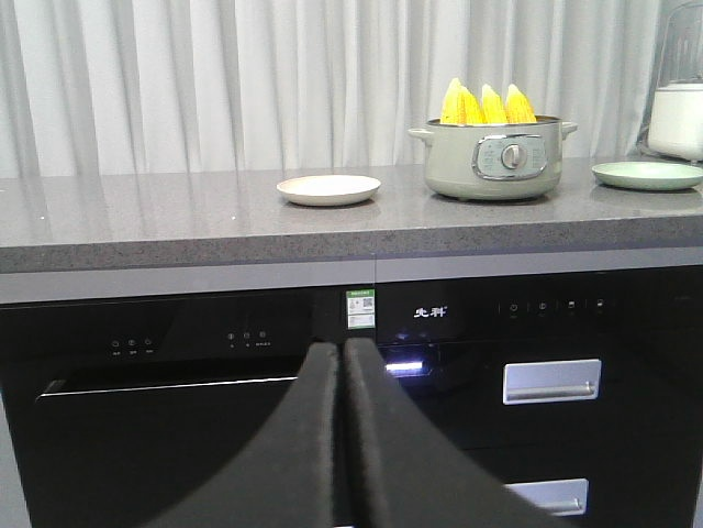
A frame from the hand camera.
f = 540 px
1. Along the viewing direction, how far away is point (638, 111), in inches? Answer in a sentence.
Point (638, 111) lies at roughly 55.7in from the camera.
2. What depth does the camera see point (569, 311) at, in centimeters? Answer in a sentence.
In camera coordinates, point (569, 311) has a depth of 87.3cm.
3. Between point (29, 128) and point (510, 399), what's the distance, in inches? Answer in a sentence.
distance from point (29, 128) to point (510, 399) is roughly 50.3in
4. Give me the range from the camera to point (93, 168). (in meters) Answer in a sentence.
The distance between the lens and point (93, 168) is 1.411m.
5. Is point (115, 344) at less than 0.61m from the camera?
no
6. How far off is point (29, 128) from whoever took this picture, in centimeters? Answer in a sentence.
The estimated depth of point (29, 128) from the camera is 137.6cm.
